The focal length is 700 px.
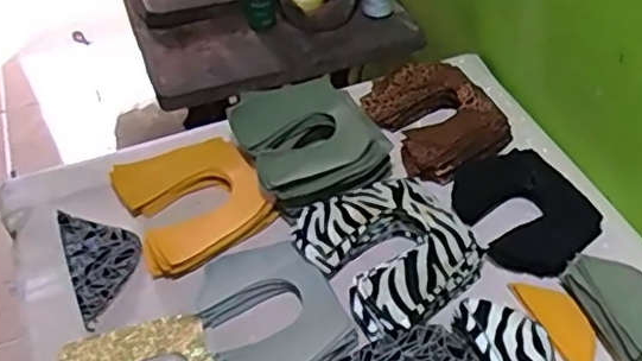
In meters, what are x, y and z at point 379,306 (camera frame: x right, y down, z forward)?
(0.054, 0.113, 0.637)

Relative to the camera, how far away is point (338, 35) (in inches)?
39.97

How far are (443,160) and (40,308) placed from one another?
43.5 cm

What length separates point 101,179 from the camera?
2.764 feet

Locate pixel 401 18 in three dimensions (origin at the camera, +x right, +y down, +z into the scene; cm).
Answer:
(12.3, -24.4, 103.6)

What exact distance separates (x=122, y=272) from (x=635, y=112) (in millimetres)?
543

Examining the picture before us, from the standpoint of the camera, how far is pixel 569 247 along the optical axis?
2.318ft

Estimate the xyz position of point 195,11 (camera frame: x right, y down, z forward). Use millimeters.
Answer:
(-181, -250, 1057)

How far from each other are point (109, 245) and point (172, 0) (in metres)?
0.46

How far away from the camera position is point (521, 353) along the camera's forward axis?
60.2cm

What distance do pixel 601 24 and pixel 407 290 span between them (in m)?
0.33

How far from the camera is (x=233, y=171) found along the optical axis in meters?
0.81

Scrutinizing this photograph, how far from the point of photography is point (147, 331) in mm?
693

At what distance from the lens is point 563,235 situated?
0.71 metres

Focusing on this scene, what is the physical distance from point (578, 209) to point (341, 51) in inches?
16.82

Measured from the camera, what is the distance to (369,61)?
1015 millimetres

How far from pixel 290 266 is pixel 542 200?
27.6cm

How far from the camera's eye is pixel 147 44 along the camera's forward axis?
39.79 inches
